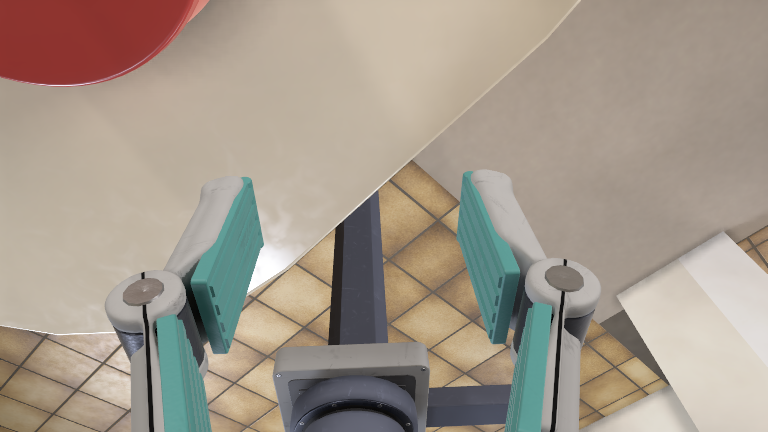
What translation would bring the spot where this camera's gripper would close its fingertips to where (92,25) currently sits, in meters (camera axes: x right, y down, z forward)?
(-0.151, -0.108, 0.126)

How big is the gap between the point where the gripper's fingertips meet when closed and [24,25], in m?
0.249

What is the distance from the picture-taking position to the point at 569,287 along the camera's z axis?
9.7cm

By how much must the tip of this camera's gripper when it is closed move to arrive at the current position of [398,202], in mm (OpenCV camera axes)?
(54, -47, 1415)

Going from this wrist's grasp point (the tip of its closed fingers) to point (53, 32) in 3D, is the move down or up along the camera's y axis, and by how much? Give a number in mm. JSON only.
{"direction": "up", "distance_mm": 104}

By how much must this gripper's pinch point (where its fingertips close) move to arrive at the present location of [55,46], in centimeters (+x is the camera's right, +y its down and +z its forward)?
(-17.5, -9.8, 13.2)

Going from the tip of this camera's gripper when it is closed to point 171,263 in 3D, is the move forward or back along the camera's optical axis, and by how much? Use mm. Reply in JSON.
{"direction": "back", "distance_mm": 29}

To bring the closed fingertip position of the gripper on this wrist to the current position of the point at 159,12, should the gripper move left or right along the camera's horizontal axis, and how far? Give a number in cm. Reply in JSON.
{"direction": "left", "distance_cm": 11.4}

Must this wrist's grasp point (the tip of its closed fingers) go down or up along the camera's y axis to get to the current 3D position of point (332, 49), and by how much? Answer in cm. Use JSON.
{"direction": "up", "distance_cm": 12.9}

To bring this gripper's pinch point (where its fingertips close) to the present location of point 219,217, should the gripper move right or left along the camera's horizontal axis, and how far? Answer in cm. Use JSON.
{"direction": "left", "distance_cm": 3.4}

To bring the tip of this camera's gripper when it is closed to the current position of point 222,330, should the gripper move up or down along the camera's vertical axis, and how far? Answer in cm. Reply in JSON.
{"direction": "down", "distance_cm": 2.2}

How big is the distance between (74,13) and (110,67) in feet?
0.101

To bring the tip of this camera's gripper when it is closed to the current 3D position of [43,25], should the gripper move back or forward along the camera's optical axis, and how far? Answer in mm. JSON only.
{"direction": "forward", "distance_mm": 125}

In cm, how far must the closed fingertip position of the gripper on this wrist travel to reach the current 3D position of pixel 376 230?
79.8

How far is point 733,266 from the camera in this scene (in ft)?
5.206

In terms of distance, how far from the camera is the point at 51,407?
2089mm

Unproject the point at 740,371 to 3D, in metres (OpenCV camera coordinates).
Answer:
(1.036, 0.452, 1.404)

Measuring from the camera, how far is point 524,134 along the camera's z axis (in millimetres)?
1430

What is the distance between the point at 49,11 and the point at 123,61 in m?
0.041

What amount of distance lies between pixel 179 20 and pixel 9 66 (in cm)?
10.3
